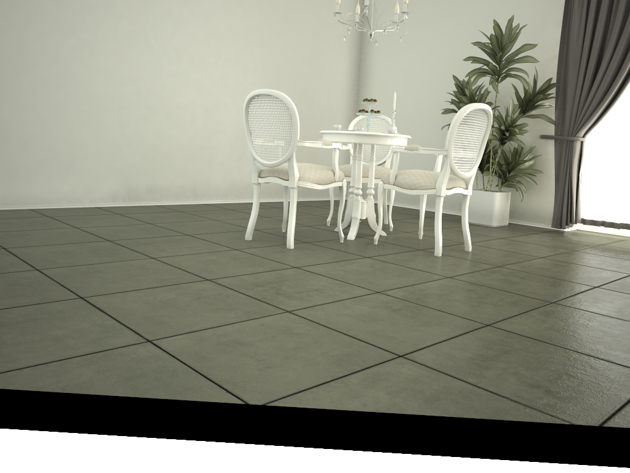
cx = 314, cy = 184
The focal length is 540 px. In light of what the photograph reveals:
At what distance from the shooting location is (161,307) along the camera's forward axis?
2.21m

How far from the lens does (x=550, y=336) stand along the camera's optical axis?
2140 mm

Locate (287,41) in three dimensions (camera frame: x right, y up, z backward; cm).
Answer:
(-34, 177, -672)

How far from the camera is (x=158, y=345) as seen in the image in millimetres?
1806

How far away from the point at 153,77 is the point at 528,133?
4.01m

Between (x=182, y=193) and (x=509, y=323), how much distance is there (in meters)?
4.29

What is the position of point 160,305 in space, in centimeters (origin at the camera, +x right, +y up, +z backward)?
(-64, -50, -224)

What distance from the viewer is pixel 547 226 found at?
571cm

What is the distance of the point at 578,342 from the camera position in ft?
6.86

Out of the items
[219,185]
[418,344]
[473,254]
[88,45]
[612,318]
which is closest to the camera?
[418,344]

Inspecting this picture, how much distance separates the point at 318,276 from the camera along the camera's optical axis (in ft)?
9.61

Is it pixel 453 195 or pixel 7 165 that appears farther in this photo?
pixel 453 195

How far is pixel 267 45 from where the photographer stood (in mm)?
6508

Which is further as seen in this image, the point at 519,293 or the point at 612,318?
the point at 519,293

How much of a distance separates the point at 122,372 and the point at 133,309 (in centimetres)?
62

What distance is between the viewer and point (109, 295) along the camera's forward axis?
234 cm

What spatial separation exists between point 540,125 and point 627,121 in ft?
2.79

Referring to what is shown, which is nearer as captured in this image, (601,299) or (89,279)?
(89,279)

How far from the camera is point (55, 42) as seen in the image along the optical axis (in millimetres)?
4887

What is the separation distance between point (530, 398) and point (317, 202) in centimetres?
550

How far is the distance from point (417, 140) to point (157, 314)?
5276mm

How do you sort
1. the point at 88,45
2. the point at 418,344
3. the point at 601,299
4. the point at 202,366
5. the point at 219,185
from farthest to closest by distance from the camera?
1. the point at 219,185
2. the point at 88,45
3. the point at 601,299
4. the point at 418,344
5. the point at 202,366

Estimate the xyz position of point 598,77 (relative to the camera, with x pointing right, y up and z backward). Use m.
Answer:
(2.65, 1.00, -5.06)
